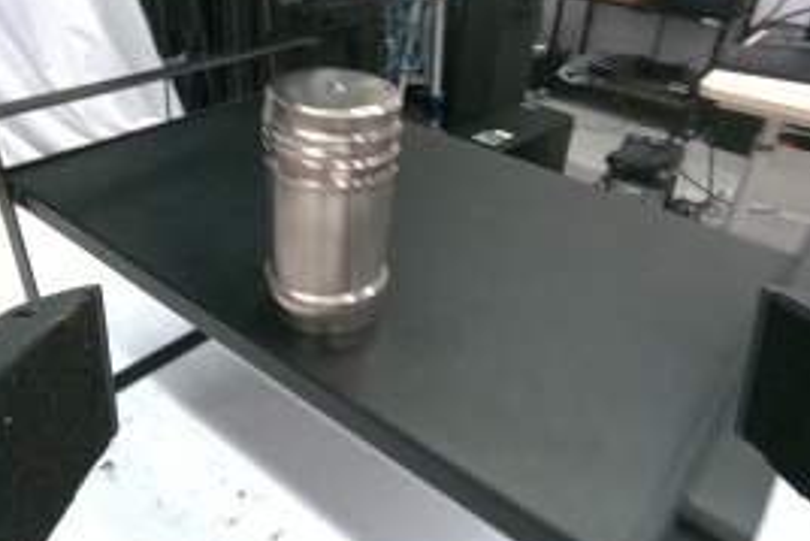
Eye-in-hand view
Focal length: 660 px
Locate a metal cylinder and estimate the distance from the camera (m).
(327, 197), 0.193m
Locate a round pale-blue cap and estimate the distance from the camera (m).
not found
